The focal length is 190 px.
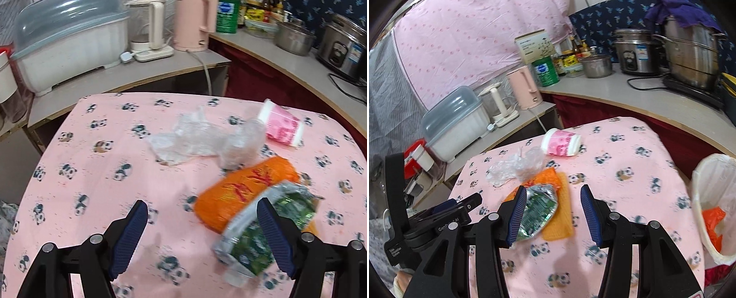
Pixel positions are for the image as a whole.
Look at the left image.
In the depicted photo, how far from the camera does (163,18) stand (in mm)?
478

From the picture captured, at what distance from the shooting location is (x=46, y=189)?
23.8cm

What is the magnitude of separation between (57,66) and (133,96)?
303mm

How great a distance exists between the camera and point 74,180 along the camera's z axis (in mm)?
252

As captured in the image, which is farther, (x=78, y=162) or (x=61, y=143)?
(x=61, y=143)

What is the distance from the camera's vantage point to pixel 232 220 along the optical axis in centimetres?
17.8

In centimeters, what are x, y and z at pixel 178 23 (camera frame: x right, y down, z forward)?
(-3.1, -47.2, 58.2)

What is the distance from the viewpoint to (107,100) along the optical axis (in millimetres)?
389

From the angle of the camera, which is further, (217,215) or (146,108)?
(146,108)

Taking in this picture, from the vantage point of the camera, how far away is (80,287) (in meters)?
0.151

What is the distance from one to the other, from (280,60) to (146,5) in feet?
1.586

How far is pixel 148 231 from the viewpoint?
0.207 meters

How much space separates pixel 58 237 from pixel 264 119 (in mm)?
369

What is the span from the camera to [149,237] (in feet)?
0.660

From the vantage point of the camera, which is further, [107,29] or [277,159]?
[107,29]

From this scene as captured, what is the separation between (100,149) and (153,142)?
10.5 cm

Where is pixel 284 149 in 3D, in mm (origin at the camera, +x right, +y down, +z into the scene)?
(176, 1, 290)

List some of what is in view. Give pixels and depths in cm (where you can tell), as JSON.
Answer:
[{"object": "orange wrapper", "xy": [242, 191], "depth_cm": 20.5}, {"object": "table", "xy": [86, 166], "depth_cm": 26.9}, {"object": "clear plastic bag", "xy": [200, 140]}]
